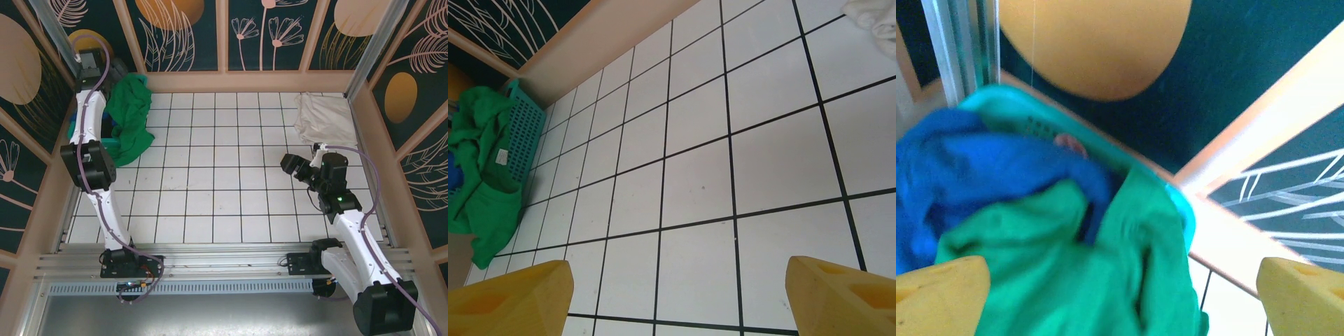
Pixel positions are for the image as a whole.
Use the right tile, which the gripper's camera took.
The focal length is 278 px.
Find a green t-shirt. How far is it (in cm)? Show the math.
Location: (1085, 280)
Edges: (937, 252), (1185, 252)
Span in the image = 1185 - 937 = 248 px
Physical span ≈ 16.3 cm
Depth = focal length × physical span / span in the image = 278 × 16.3 / 248 = 18.3 cm
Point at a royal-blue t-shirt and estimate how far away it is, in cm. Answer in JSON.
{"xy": [980, 171], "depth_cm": 19.0}
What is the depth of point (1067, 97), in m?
0.279
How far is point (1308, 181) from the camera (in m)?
0.231
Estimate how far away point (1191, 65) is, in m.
0.202
